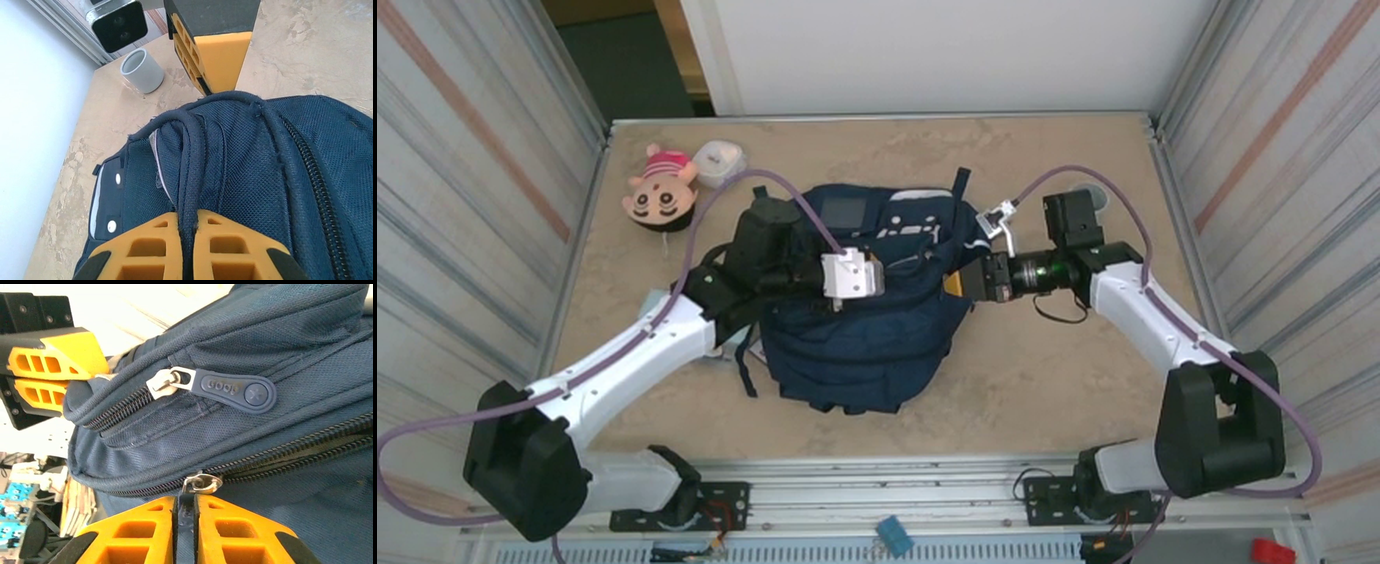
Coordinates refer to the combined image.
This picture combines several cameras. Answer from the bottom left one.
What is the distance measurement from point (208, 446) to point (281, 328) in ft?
0.185

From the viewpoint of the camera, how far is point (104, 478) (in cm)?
10.7

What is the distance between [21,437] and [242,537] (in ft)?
1.641

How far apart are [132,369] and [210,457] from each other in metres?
0.049

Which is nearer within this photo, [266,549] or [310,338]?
[266,549]

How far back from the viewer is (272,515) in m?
0.126

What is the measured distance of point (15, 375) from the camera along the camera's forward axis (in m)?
0.162

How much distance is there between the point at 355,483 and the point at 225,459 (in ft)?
0.243

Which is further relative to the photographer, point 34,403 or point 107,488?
point 34,403

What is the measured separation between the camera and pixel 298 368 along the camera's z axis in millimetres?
97

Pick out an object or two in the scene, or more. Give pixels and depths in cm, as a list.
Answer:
- zipper track [279,453]: 10.1 cm

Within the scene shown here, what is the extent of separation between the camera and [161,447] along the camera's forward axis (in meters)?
0.098

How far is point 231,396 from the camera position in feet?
0.297

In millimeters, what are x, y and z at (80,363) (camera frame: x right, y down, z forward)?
(-64, -36, 139)

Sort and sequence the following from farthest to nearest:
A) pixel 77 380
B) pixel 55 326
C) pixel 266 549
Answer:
1. pixel 55 326
2. pixel 77 380
3. pixel 266 549

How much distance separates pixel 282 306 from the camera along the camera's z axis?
3.53 inches

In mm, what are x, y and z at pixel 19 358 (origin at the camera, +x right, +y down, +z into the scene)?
(-108, -41, 148)

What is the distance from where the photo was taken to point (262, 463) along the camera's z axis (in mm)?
104
